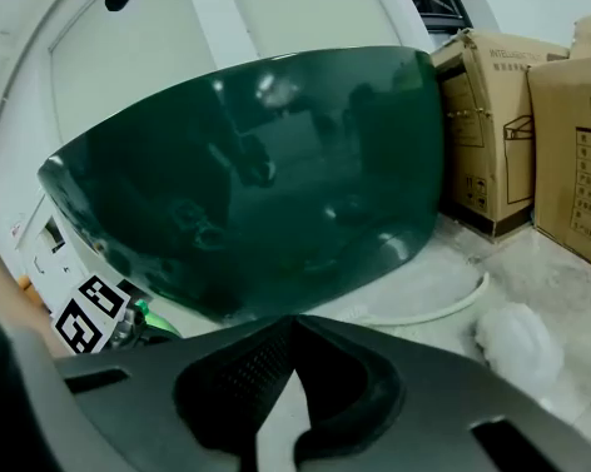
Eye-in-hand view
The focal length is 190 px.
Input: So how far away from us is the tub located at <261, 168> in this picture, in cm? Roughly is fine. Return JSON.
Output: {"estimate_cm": 29}
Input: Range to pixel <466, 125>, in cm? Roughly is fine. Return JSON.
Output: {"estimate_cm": 34}
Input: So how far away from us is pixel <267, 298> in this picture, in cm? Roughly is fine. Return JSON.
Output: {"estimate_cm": 45}
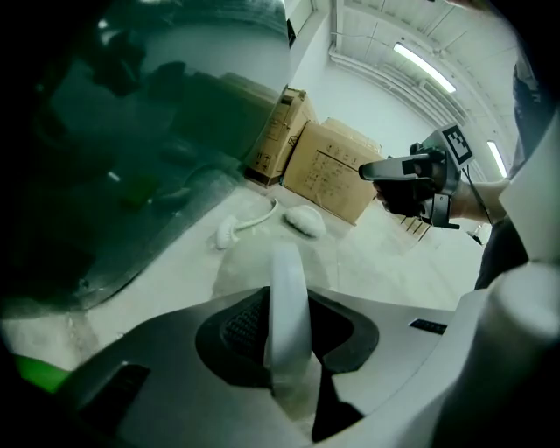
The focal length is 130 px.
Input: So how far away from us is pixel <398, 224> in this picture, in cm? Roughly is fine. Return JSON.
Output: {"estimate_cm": 180}
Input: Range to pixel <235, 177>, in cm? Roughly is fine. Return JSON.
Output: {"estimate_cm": 52}
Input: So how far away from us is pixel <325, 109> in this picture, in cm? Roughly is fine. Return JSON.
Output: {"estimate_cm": 233}
